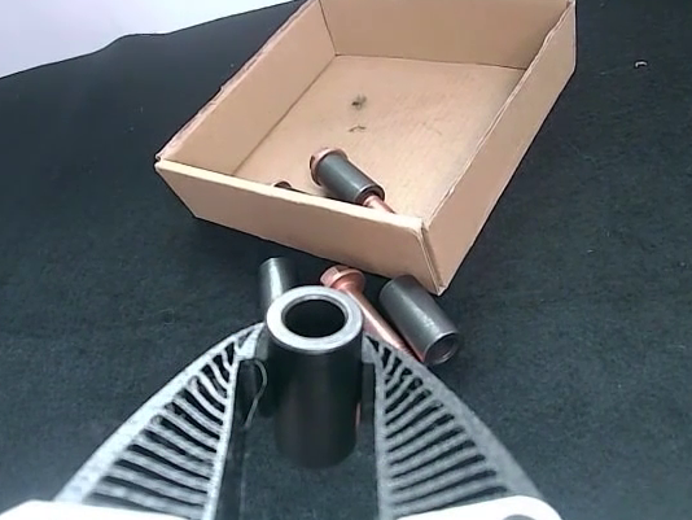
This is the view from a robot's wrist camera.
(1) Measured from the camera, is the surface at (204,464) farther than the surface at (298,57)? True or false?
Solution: False
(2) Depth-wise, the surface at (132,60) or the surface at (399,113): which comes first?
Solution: surface at (399,113)
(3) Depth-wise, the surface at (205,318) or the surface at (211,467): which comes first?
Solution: surface at (211,467)
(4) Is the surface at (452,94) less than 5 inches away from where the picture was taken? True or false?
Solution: False
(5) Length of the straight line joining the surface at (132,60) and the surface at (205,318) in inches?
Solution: 12.0
